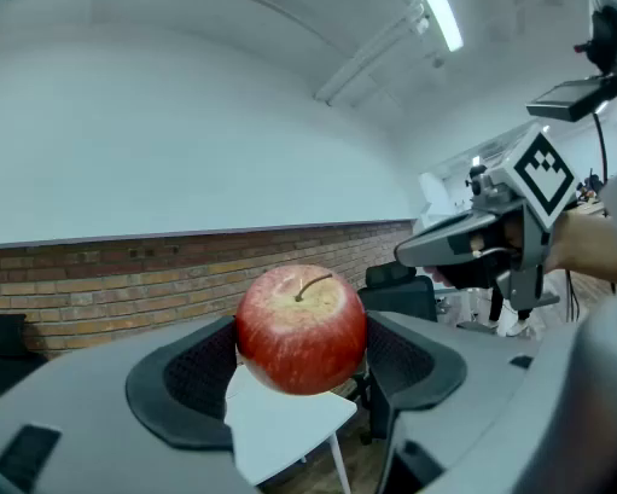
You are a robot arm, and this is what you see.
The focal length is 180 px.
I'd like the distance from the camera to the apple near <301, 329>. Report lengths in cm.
7.3
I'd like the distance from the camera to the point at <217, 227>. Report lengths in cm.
73.9
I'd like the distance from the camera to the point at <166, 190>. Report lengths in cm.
60.6
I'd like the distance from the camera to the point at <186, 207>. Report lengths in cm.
66.0
